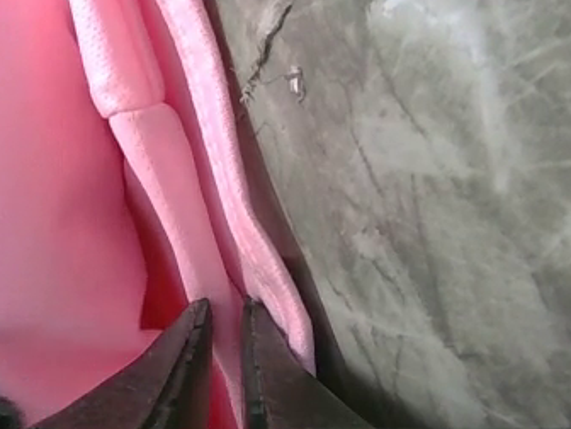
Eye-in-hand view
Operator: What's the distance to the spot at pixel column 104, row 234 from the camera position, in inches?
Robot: 6.8 in
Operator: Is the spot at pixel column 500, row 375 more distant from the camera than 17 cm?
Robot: Nope
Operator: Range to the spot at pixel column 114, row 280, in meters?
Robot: 0.170 m
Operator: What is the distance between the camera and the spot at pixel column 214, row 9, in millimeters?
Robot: 119 mm
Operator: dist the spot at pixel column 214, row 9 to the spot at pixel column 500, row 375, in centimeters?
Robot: 8.0 cm
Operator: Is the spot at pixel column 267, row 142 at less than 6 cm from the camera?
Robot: Nope
